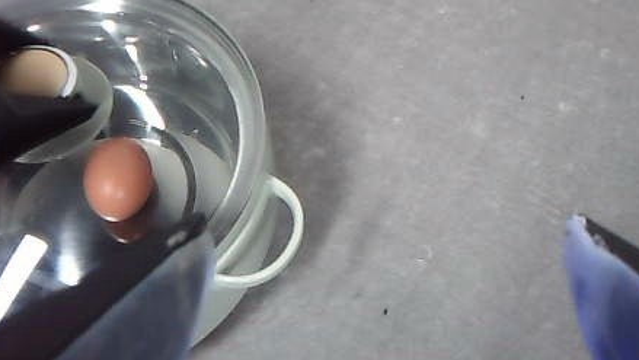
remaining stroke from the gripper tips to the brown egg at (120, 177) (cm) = 26.8
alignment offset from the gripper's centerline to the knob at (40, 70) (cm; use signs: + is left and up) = [18.3, -3.7]
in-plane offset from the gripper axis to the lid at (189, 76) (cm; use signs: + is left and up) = [14.2, -7.9]
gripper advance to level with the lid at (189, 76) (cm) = 32.6
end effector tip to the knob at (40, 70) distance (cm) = 28.3
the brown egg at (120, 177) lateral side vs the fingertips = left
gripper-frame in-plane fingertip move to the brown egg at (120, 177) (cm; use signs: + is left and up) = [17.6, -12.8]
